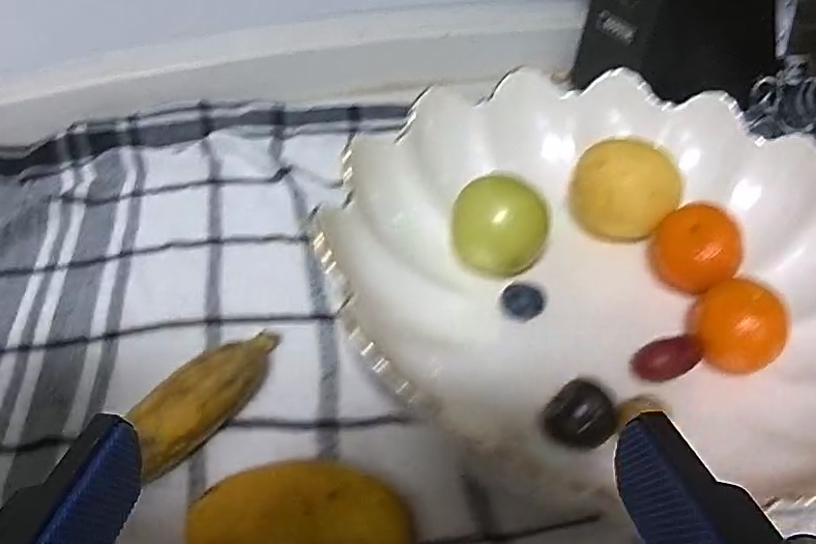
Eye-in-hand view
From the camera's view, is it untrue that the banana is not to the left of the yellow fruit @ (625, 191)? Yes.
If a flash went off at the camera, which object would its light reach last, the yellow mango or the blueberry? The blueberry.
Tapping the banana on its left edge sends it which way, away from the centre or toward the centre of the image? Toward the centre.
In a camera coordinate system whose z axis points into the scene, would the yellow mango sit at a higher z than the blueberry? No.
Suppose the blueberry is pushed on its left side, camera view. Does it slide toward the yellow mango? No.
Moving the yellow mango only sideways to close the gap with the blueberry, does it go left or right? Right.
